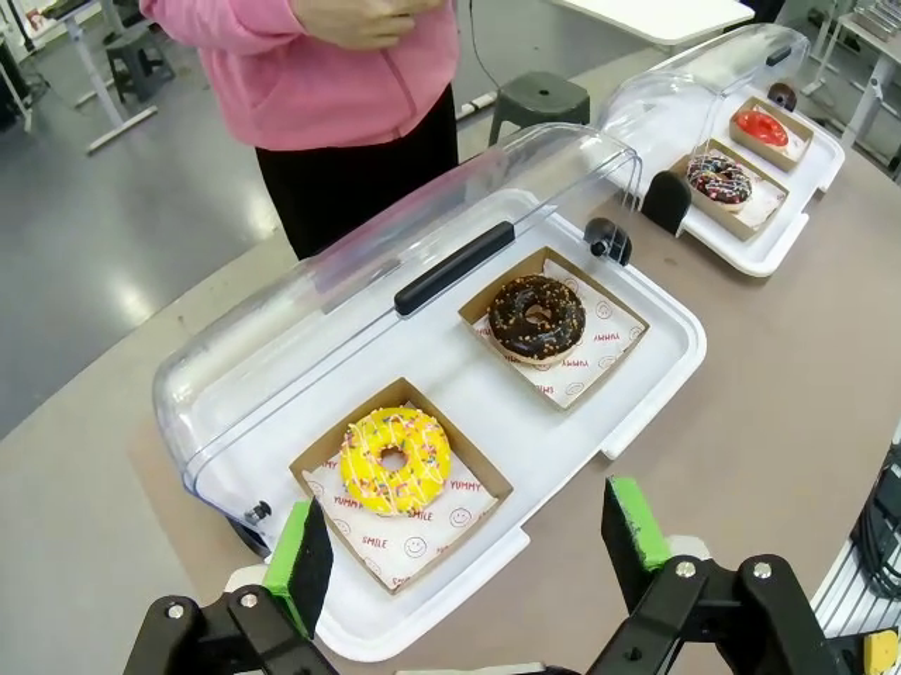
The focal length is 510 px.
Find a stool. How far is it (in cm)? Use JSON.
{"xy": [537, 97], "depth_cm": 158.8}
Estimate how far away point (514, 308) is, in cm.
48.6
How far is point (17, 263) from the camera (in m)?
1.862
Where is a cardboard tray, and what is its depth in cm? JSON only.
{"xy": [399, 393], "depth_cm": 45.5}
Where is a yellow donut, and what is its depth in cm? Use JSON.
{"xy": [404, 491], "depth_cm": 39.7}
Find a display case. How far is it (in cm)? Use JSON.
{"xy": [677, 111], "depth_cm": 48.4}
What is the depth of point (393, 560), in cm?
39.7
